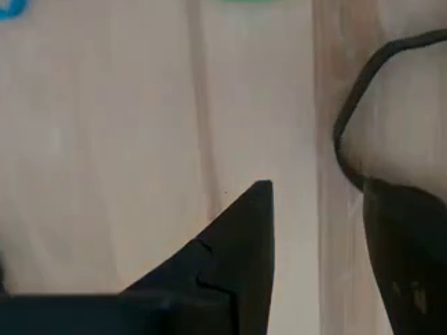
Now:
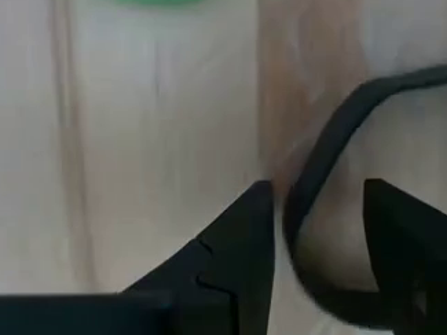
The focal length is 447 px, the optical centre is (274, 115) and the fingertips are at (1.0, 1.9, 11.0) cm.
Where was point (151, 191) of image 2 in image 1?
[248, 120]
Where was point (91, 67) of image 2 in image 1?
[211, 45]
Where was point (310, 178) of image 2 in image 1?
[346, 109]
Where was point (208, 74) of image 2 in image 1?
[282, 45]
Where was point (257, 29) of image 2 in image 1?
[312, 15]
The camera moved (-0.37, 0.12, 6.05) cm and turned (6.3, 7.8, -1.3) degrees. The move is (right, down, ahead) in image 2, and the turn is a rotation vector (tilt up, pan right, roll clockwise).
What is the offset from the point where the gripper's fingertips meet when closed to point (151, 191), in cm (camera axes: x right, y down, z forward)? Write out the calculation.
Same point in image 1: (248, 120)
Lens distortion: small
With the camera's turn undone = (248, 120) rotated by (-6.3, -7.8, 1.3) degrees = (185, 169)
Parallax in x = 185 - 151 = 34 px
Pixels from centre = 185 - 274 = -89 px
Depth = (focal length * move right - pixels from centre * move ahead) / parallax = (447 * (-0.37) - (-89) * 6.05) / 34 = (-165.39 - (-538.45)) / 34 = 373.06 / 34 = 11.0 cm
Right of the camera = (x - centre x) * depth / focal length = (151 - 274) * 11.0 / 447 = -3.0 cm
Down from the camera = (y - centre y) * depth / focal length = (191 - 115) * 11.0 / 447 = 1.9 cm
Offset = (right, down, depth) - fingertips = (-3.0, 1.9, 11.0) - (1.0, 1.9, 11.0) = (-4.0, 0.0, 0.0) cm
Between the fingers? maybe
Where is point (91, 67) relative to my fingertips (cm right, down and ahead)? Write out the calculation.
Same point in image 1: (211, 45)
Lens distortion: small
With the camera's turn undone = (211, 45) rotated by (-6.3, -7.8, 1.3) degrees = (149, 91)
Parallax in x = 149 - 91 = 58 px
Pixels from centre = 149 - 274 = -125 px
Depth = (focal length * move right - pixels from centre * move ahead) / parallax = (447 * (-0.37) - (-125) * 6.05) / 58 = (-165.39 - (-756.25)) / 58 = 590.86 / 58 = 10.2 cm
Right of the camera = (x - centre x) * depth / focal length = (91 - 274) * 10.2 / 447 = -4.2 cm
Down from the camera = (y - centre y) * depth / focal length = (67 - 115) * 10.2 / 447 = -1.1 cm
Offset = (right, down, depth) - fingertips = (-4.2, -1.1, 10.2) - (1.0, 1.9, 11.0) = (-5.2, -3.0, -0.8) cm
Between the fingers? no
